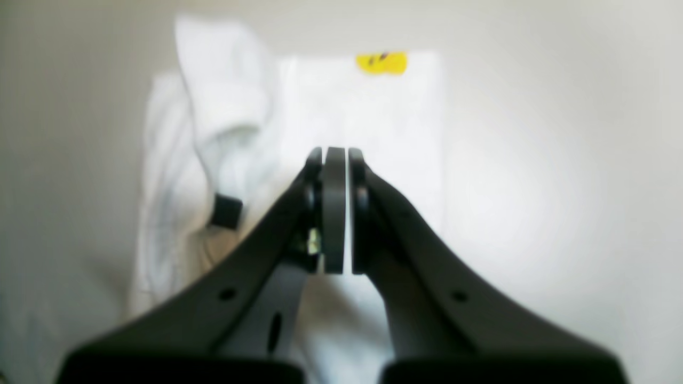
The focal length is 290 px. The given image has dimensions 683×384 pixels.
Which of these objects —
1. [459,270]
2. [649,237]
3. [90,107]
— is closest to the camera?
[459,270]

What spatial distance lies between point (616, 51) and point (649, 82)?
0.031 m

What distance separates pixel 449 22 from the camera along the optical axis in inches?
8.79

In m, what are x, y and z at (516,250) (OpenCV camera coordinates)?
(0.117, 0.039, 0.196)

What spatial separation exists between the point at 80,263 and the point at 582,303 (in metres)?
0.373

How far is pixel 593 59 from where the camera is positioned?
206 mm

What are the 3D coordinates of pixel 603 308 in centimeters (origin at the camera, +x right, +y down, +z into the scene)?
(16.7, 7.4, 18.5)

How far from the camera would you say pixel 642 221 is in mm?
188

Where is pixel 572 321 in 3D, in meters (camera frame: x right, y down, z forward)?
(0.149, 0.083, 0.187)

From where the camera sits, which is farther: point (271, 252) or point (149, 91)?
point (149, 91)

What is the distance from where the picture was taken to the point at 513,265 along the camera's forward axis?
19.5cm

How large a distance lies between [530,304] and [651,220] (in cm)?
9.5

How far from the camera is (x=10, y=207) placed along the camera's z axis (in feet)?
0.825

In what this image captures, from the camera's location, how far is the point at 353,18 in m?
0.234

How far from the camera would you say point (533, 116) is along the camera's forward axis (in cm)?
20.6

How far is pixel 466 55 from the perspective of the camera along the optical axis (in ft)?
0.715

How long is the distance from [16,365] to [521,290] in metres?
0.400

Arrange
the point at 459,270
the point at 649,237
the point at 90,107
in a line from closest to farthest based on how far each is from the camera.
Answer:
the point at 459,270 < the point at 649,237 < the point at 90,107

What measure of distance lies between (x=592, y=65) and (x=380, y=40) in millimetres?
152

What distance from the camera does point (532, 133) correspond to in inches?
8.04

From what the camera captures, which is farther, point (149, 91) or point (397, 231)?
point (149, 91)

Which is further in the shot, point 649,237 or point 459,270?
point 649,237

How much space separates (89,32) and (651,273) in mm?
483
